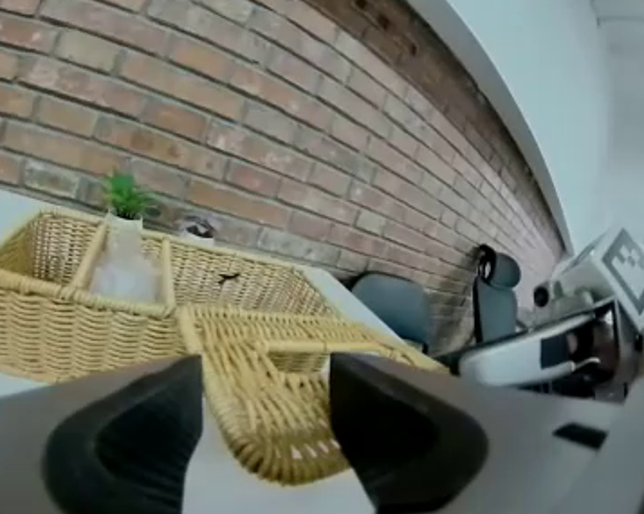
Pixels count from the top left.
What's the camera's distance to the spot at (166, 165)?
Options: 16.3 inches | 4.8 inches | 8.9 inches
16.3 inches

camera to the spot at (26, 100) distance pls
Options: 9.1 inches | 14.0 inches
9.1 inches

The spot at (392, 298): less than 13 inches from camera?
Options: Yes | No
No

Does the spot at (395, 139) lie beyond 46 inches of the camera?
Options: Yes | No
No

